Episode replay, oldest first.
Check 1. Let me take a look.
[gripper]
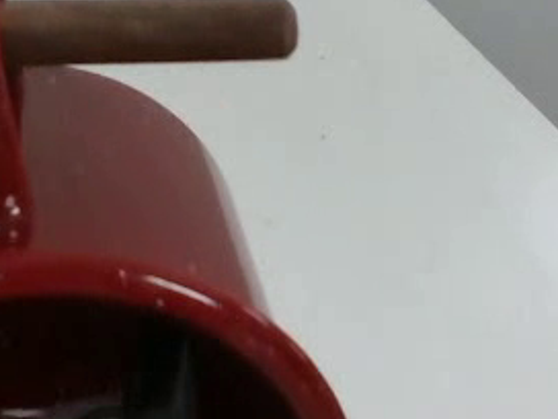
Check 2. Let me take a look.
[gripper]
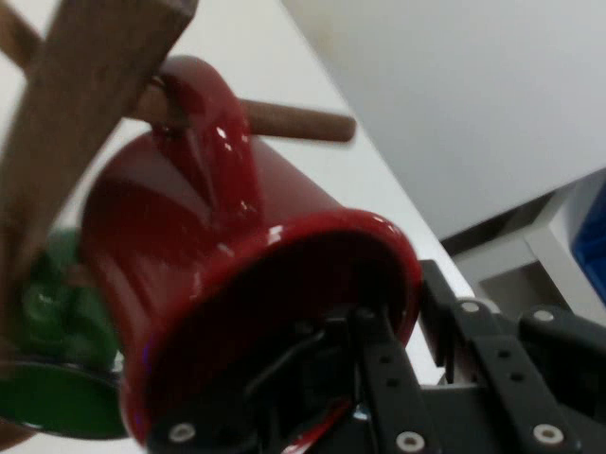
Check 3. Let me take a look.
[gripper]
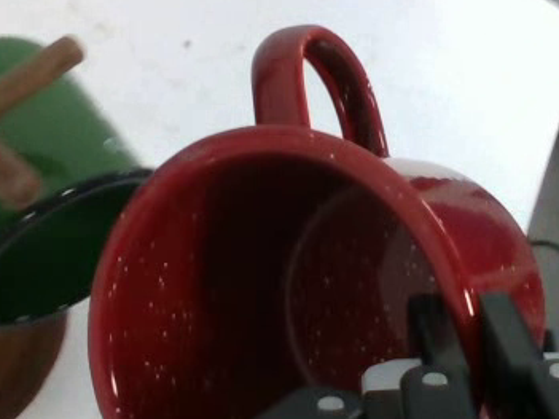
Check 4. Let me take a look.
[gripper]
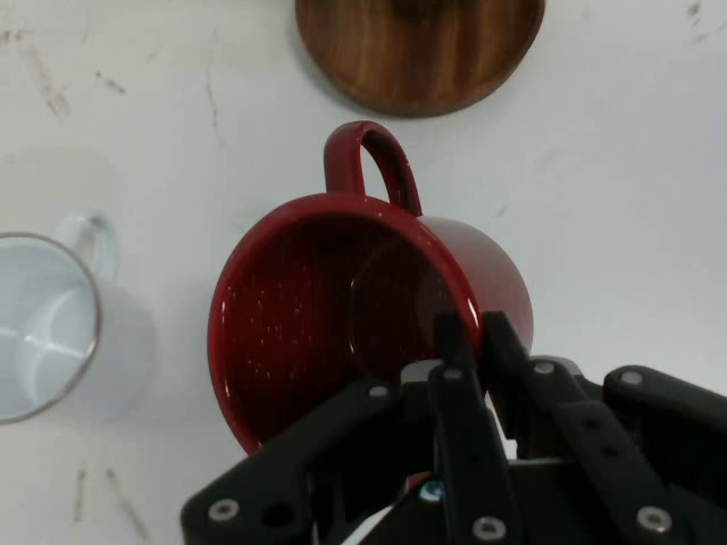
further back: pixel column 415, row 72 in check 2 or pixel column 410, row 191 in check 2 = Pixel column 410, row 191 in check 2.
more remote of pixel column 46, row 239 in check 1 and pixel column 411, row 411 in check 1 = Pixel column 411, row 411 in check 1.
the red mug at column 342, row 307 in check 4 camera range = 11 inches.
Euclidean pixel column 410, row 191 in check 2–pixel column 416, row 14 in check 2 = 13 inches.
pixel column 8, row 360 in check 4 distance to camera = 14 inches.
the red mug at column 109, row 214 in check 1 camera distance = 7 inches.
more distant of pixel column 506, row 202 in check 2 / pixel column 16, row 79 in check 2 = Pixel column 506, row 202 in check 2.
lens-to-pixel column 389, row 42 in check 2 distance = 37 inches.
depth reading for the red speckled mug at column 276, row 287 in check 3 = 11 inches.
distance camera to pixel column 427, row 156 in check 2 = 41 inches.
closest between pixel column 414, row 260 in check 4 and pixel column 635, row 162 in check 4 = Pixel column 414, row 260 in check 4.
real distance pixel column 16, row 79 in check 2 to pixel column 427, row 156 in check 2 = 30 inches.
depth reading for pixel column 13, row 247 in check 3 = 15 inches.
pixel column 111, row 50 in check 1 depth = 7 inches.
